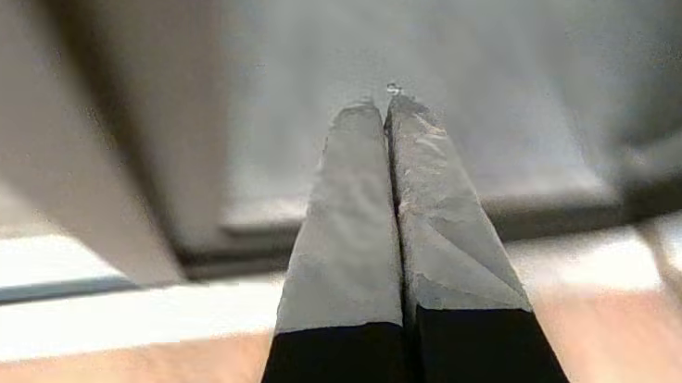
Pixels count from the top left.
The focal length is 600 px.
depth at the surface at (528, 17):
1.48 m
measured distance the surface at (528, 17) to the surface at (499, 26):
0.09 m
measured distance the surface at (545, 54) to the surface at (339, 59):
0.51 m
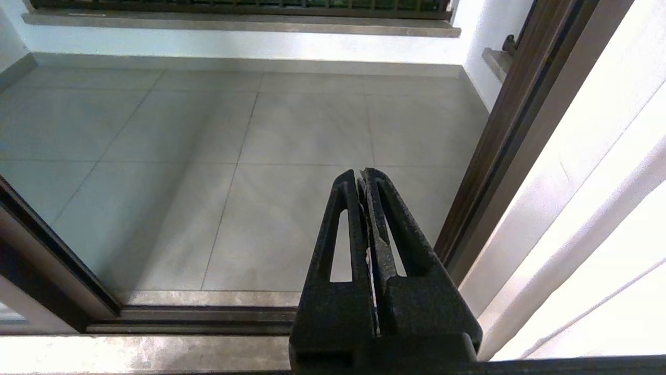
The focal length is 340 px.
depth at the surface at (444, 17):
1.94 m
measured distance the surface at (292, 198) to the surface at (502, 319):
0.89 m
measured distance the surface at (213, 59) to the surface at (539, 117):
1.95 m
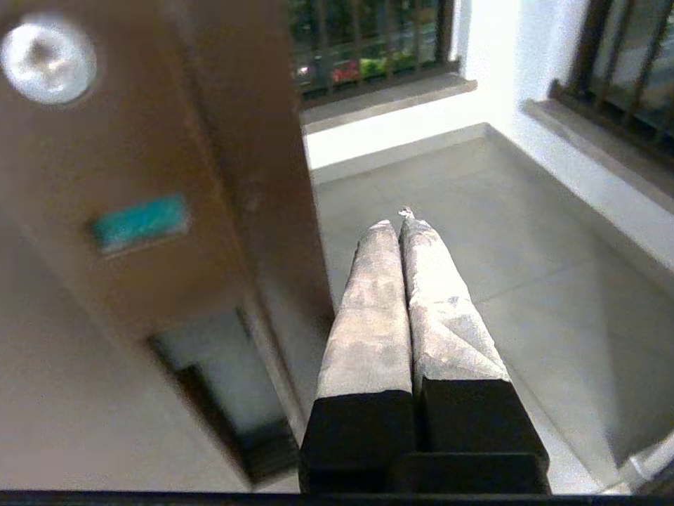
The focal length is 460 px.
depth at the surface at (625, 349):
1.30 m
measured distance the surface at (324, 196) to the surface at (625, 349):
1.19 m
measured distance the surface at (373, 117) to the surface at (597, 52):
0.85 m
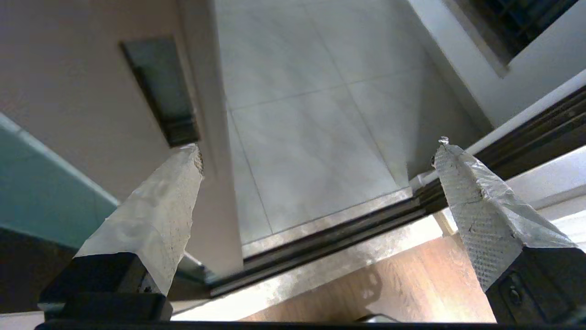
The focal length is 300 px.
depth at the surface at (309, 106):
1.48 m
measured distance the surface at (309, 106) to the surface at (404, 91):
0.55 m
measured distance the surface at (313, 108) to the surface at (258, 128):
0.30 m
